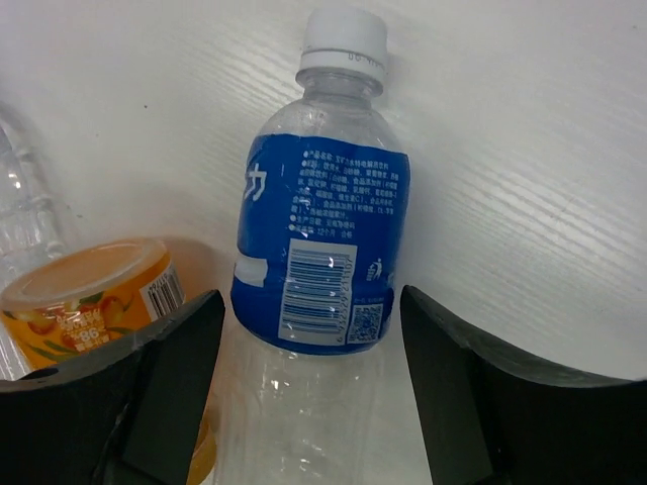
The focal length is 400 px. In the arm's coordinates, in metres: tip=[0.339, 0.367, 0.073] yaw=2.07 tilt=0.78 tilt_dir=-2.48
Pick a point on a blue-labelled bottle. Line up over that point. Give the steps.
Blue-labelled bottle: at (324, 244)
Going straight down, the gripper lands at: (311, 297)
Error right in the image ≈ 0.007 m
Error up in the image ≈ 0.022 m
Image right, in the arm's axes = (cos(yaw), sin(yaw)) = (cos(2.07), sin(2.07)) = (-0.479, 0.878)
Image up, in the arm's axes = (-sin(yaw), cos(yaw)) = (-0.878, -0.479)
Move = error right × image right + error up × image up = 0.007 × (-0.479, 0.878) + 0.022 × (-0.878, -0.479) = (-0.023, -0.004) m
Goal = tip + move = (0.339, 0.367) + (-0.023, -0.004) = (0.316, 0.363) m
Length of the move = √((-0.023)² + (-0.004)²) = 0.023 m
Already lined up (within 0.02 m)? 0.023 ≥ 0.02, so no
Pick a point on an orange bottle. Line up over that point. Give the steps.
Orange bottle: at (92, 298)
Going straight down, the gripper lands at: (311, 297)
Error right in the image ≈ -0.072 m
Error up in the image ≈ 0.003 m
Image right, in the arm's axes = (cos(yaw), sin(yaw)) = (cos(2.07), sin(2.07)) = (-0.479, 0.878)
Image up, in the arm's axes = (-sin(yaw), cos(yaw)) = (-0.878, -0.479)
Move = error right × image right + error up × image up = -0.072 × (-0.479, 0.878) + 0.003 × (-0.878, -0.479) = (0.032, -0.065) m
Goal = tip + move = (0.339, 0.367) + (0.032, -0.065) = (0.371, 0.302) m
Length of the move = √(0.032² + (-0.065)²) = 0.072 m
Already lined up (within 0.02 m)? 0.072 ≥ 0.02, so no
